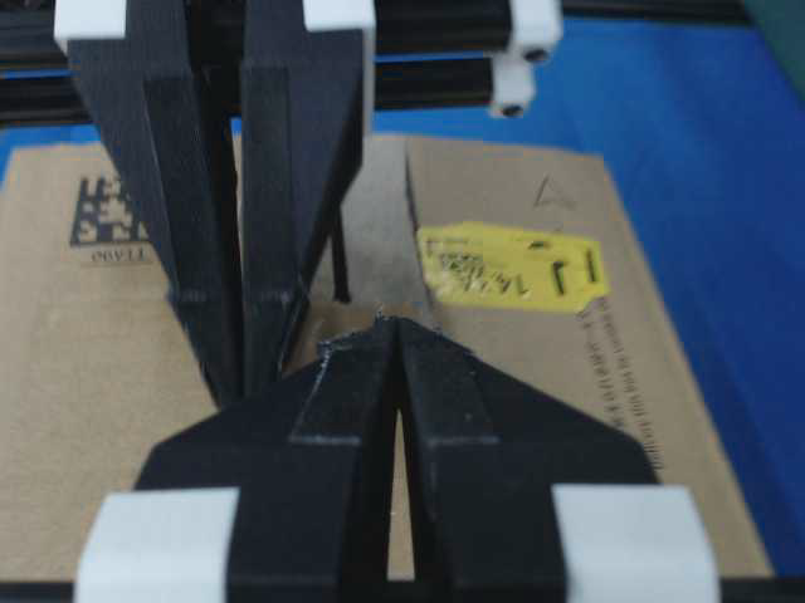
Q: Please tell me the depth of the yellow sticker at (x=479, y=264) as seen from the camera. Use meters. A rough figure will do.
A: 0.26 meters.
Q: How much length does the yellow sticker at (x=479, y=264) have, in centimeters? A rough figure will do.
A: 6 centimeters.
